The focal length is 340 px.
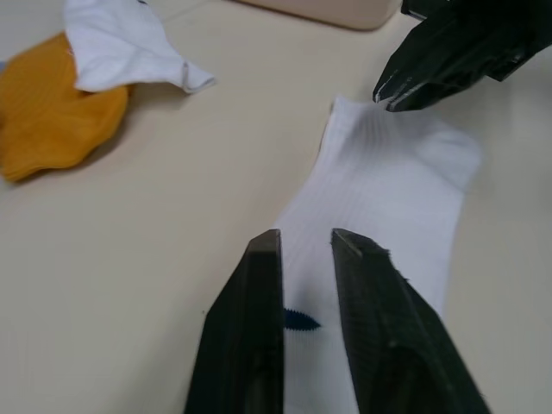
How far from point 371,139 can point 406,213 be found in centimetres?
5.9

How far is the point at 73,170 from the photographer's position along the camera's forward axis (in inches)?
7.23

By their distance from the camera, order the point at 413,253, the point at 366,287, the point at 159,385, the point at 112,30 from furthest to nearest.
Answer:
the point at 112,30
the point at 413,253
the point at 159,385
the point at 366,287

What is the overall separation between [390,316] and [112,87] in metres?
0.208

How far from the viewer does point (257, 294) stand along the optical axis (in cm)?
6.8

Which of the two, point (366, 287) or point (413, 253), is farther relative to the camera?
point (413, 253)

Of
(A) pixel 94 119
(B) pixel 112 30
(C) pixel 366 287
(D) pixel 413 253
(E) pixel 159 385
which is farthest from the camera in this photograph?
(B) pixel 112 30

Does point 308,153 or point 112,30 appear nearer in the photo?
point 308,153

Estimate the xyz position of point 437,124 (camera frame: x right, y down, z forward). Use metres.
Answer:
(0.104, -0.052, 0.219)

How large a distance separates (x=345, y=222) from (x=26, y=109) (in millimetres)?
195

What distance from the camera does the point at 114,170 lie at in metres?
0.185

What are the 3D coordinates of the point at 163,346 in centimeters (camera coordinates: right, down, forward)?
(-4.1, 5.1, 12.3)

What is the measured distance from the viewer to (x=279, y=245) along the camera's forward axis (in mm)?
85

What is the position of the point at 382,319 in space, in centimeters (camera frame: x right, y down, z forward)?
(2.0, 2.1, 6.3)

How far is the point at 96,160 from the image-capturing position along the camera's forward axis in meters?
0.190

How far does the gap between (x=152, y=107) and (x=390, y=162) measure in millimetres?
157

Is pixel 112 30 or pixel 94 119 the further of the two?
pixel 112 30

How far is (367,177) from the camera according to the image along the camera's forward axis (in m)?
0.184

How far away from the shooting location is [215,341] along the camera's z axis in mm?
62

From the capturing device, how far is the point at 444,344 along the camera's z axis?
0.060 m

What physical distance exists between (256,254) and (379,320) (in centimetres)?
3.1

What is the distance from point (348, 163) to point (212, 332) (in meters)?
0.146

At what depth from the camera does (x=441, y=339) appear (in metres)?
0.061
